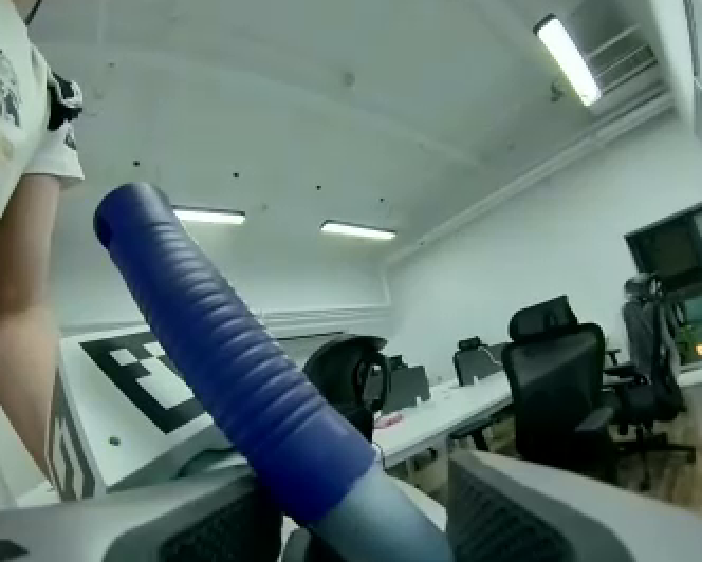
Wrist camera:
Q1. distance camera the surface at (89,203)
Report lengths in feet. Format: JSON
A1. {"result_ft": 10.8}

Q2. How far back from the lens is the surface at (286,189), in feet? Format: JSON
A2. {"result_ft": 13.4}

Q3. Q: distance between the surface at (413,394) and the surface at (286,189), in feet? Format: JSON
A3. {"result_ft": 10.2}

